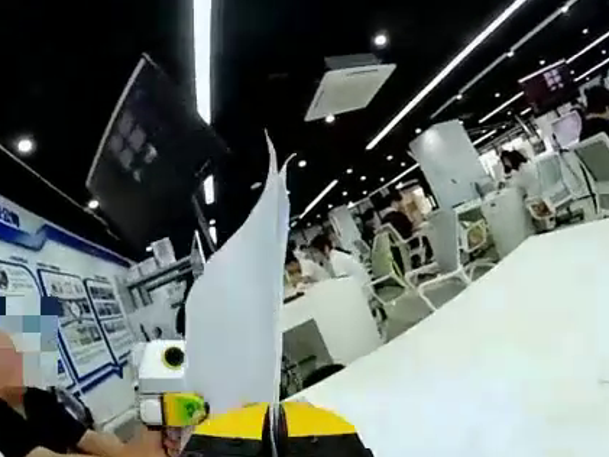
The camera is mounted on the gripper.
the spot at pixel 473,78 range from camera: 439.4 cm
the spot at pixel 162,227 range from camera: 84.5 cm
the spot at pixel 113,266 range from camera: 420.7 cm
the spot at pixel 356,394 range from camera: 42.2 cm
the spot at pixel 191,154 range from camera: 67.9 cm
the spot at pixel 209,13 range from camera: 149.2 cm
